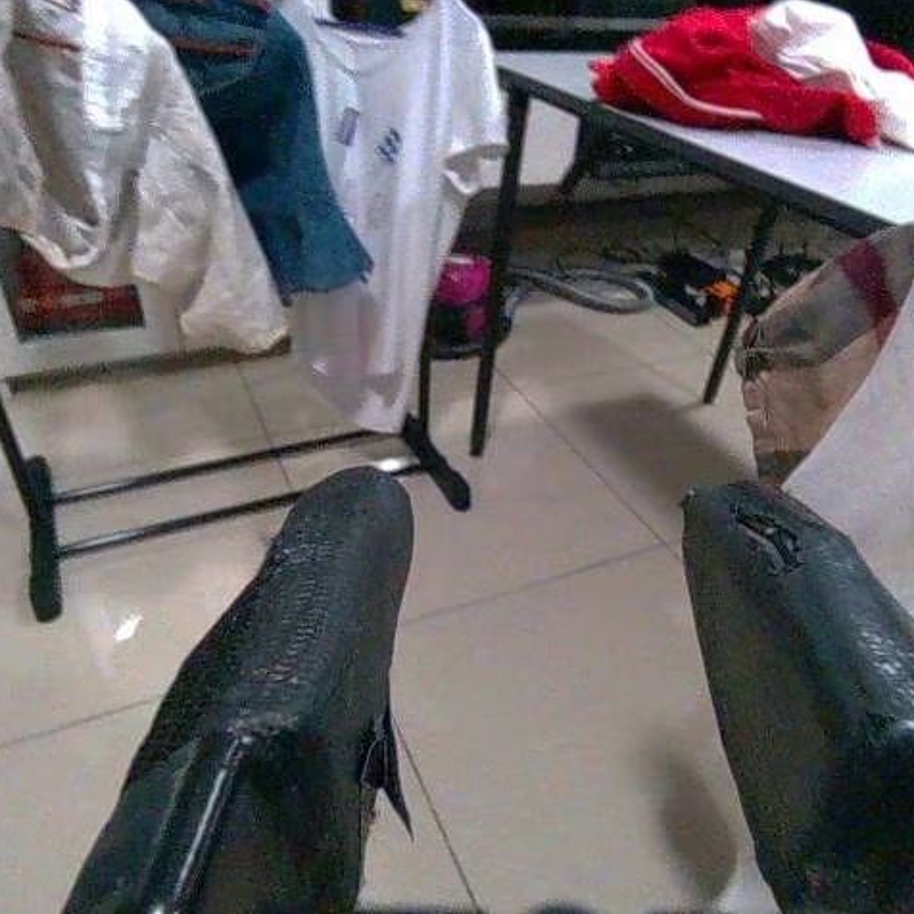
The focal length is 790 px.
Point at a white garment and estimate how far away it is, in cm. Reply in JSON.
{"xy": [411, 106], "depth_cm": 98.4}
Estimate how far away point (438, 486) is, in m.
1.290
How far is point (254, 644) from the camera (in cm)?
6.3
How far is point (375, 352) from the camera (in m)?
1.181
